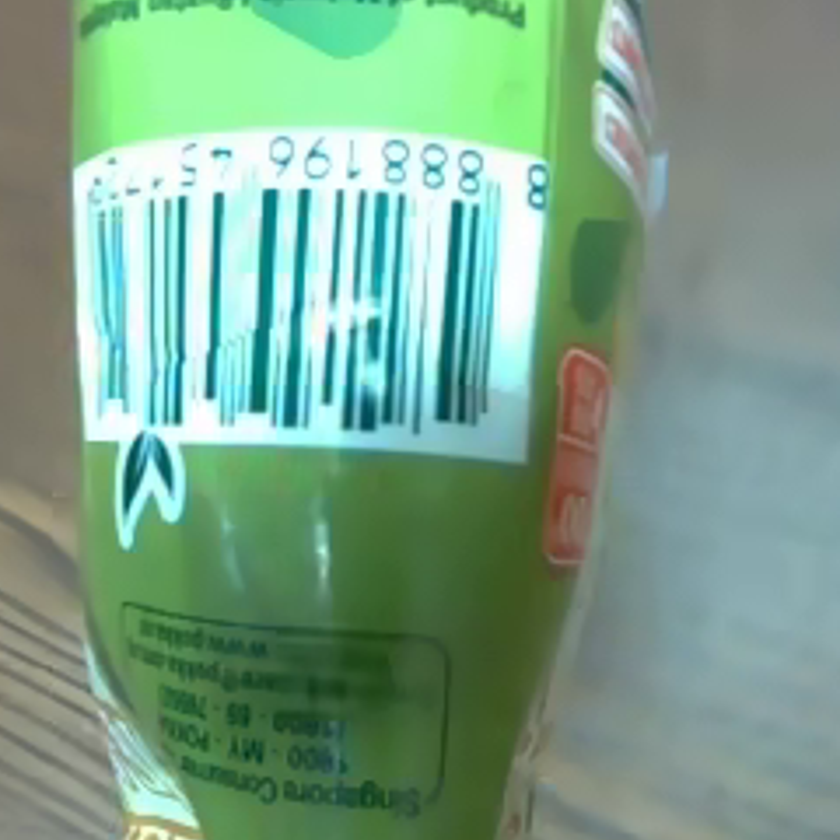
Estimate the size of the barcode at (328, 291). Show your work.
Real size ≈ 3.2 cm
Endpoints: (80, 278), (534, 302)
Size in the image = √((534 − 80)² + (302 − 278)²) = 455 px
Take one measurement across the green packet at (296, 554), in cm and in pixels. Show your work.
Real size ≈ 3.6 cm
Endpoints: (82, 554), (586, 554)
Size in the image = 586 − 82 = 504 px
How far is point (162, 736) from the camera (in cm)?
7.9
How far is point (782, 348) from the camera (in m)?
0.226
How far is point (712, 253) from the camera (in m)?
0.230
